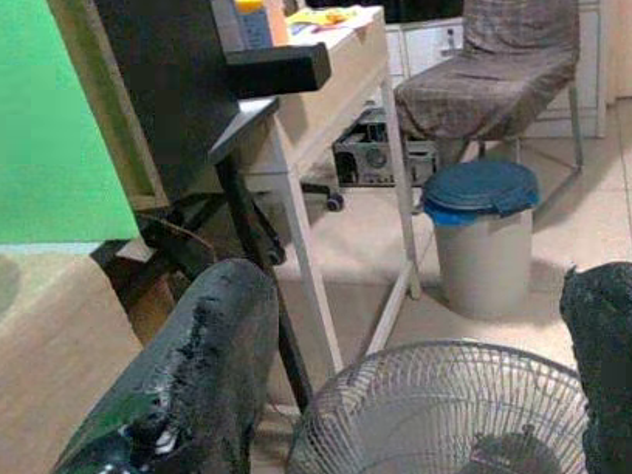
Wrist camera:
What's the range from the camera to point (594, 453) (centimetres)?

roughly 8.6 centimetres

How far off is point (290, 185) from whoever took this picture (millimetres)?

roughly 854 millimetres

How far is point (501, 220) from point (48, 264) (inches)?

roughly 34.9 inches

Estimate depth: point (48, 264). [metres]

roughly 0.487 metres

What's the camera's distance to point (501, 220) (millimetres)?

roughly 1177 millimetres

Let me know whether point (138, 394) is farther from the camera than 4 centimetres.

yes

